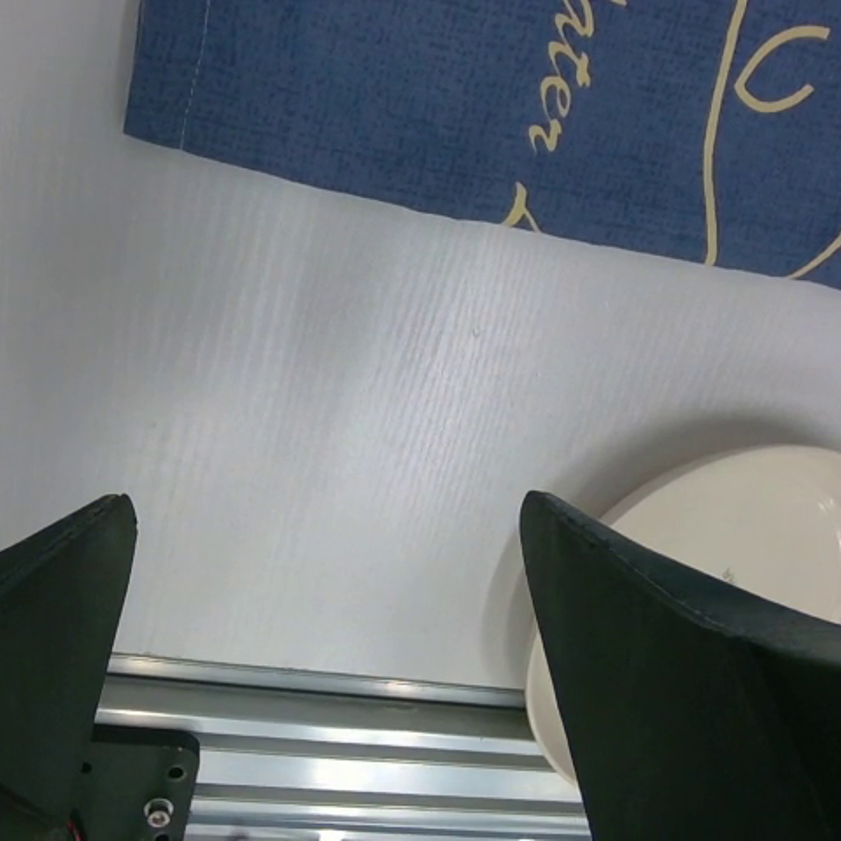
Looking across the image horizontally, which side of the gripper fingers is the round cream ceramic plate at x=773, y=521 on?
Right
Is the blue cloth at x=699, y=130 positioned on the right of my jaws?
Yes
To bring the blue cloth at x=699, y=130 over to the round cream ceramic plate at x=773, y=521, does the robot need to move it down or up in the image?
Down
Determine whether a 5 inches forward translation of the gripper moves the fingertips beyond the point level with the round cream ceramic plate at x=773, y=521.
Yes
